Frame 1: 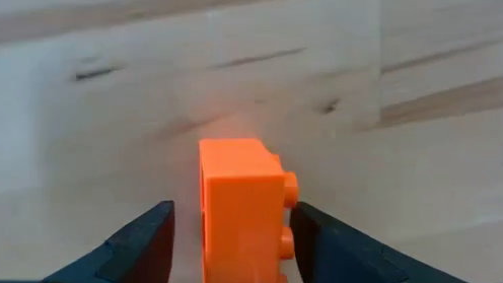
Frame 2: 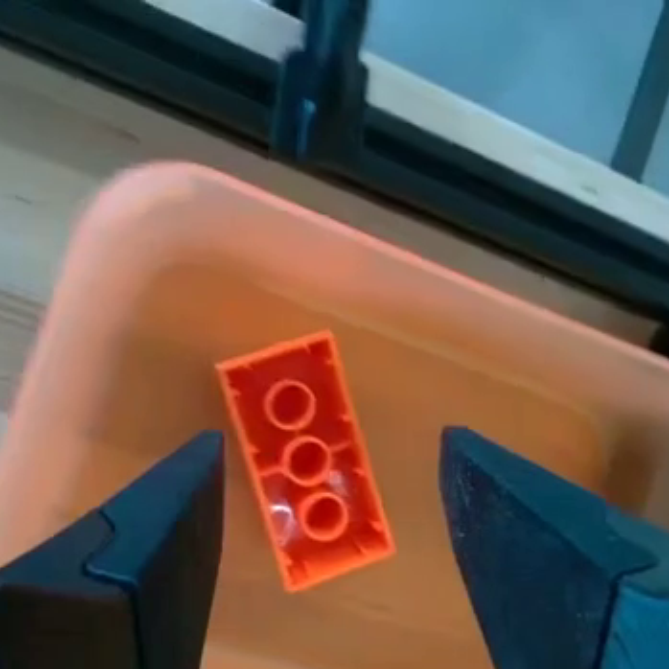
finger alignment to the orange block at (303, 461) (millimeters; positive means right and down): -4, +35
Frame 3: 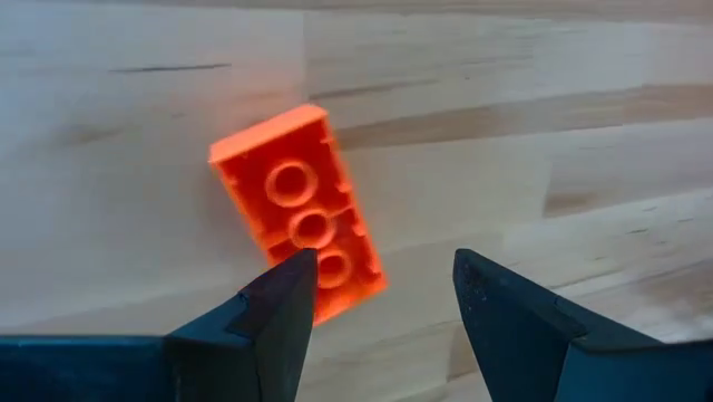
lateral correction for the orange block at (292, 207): left
